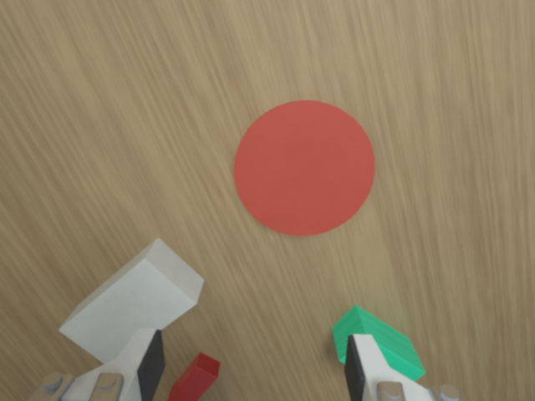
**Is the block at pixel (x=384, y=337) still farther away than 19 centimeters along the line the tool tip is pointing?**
Nope.

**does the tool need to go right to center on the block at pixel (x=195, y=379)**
Nope.

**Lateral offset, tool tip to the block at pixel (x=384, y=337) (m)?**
Right: 0.096 meters.

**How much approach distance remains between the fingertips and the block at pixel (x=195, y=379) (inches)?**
5.6 inches.

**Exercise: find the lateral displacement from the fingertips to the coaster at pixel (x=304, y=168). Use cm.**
Right: 2.7 centimeters.

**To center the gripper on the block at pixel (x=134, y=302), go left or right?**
Left.

